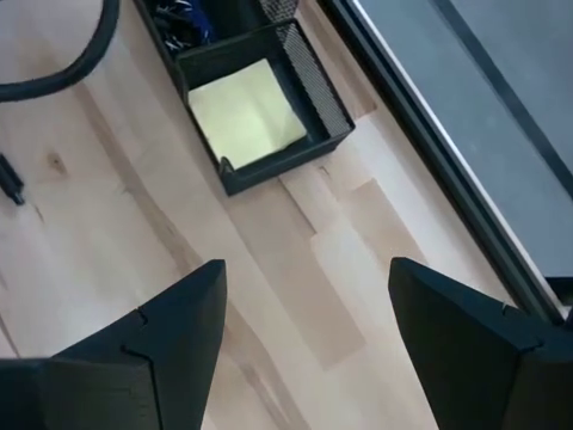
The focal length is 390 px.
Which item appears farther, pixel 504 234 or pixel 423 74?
pixel 423 74

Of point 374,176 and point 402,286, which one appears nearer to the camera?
point 402,286

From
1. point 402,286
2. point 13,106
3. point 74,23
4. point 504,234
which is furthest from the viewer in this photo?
point 504,234

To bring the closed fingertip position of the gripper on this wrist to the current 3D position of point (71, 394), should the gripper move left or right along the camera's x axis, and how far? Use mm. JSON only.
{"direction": "left", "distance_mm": 31}

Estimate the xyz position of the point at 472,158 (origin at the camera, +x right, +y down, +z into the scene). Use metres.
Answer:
(0.654, -0.200, 1.377)

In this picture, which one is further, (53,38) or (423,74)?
(423,74)

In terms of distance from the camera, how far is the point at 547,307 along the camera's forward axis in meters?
0.343

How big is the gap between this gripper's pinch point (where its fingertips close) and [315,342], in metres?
0.216

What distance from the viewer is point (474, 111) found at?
1.422 m

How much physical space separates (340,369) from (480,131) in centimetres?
134.9

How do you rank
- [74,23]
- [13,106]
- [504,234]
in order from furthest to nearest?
[504,234]
[74,23]
[13,106]

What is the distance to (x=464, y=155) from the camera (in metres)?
1.374

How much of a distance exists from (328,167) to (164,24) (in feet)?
0.600

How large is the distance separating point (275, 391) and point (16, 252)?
0.214 m

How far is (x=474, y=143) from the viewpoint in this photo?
139.3 centimetres

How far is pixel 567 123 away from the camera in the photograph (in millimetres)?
1504

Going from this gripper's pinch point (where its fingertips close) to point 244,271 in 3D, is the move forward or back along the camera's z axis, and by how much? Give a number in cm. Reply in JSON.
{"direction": "forward", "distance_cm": 19.8}

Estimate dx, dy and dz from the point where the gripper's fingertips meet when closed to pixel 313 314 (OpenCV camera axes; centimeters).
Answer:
(1.2, 6.1, 20.3)

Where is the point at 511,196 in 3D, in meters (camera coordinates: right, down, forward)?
(0.796, -0.066, 1.382)

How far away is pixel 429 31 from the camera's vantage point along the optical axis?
1452 millimetres

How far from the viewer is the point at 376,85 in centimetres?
36.6

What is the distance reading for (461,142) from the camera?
1380mm

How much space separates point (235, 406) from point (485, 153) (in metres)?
1.385

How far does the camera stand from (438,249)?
0.349 meters

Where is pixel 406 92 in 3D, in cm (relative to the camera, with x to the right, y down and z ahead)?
(11.0, -11.2, 35.7)

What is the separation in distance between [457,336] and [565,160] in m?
1.737

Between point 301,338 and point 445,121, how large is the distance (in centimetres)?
128.6
